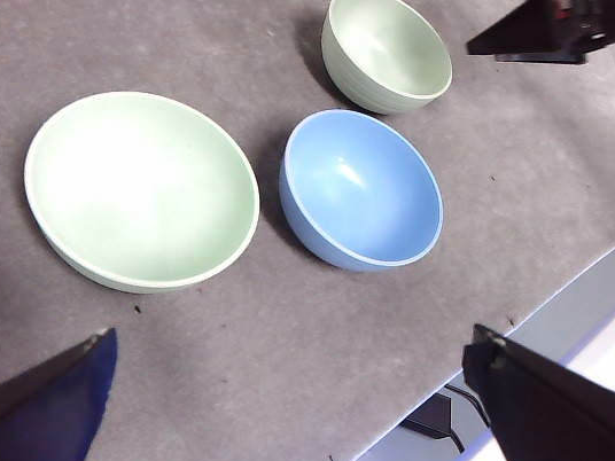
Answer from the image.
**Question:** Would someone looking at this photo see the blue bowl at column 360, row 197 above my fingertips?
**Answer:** yes

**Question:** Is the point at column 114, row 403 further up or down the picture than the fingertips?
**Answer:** down

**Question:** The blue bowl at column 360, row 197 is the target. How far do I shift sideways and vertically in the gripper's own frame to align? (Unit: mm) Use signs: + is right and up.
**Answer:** (58, -53)

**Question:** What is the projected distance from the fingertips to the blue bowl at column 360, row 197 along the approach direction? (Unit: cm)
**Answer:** 32.1

